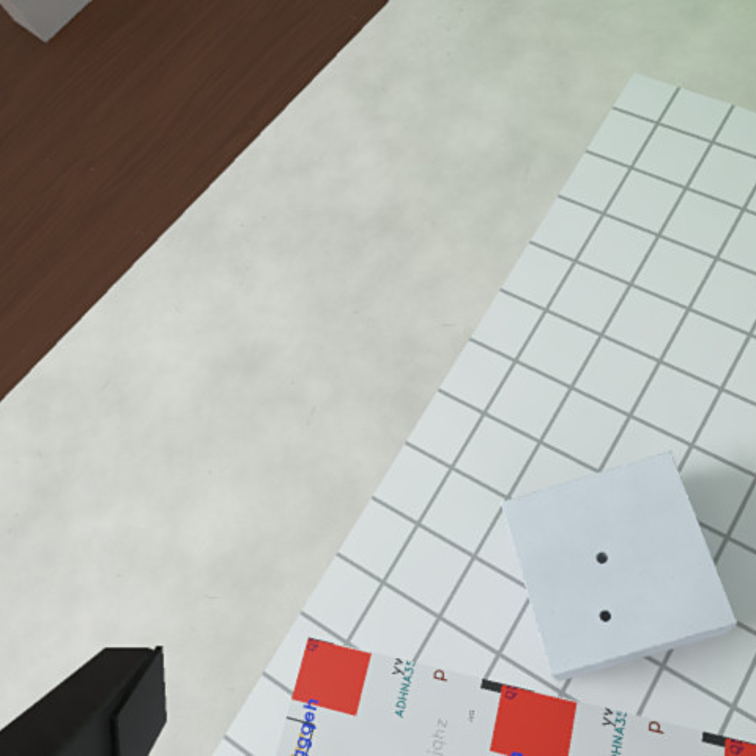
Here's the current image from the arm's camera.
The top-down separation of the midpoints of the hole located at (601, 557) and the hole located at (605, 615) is 28 mm.
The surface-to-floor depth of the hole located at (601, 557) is 11 mm.
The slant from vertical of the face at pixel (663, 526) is 90°.
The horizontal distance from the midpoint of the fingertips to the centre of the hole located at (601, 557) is 72 mm.
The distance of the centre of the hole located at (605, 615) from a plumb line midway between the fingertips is 44 mm.
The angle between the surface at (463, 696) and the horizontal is 0°.
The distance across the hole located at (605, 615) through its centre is 6 mm.
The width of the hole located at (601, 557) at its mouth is 6 mm.
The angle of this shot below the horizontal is 63°.
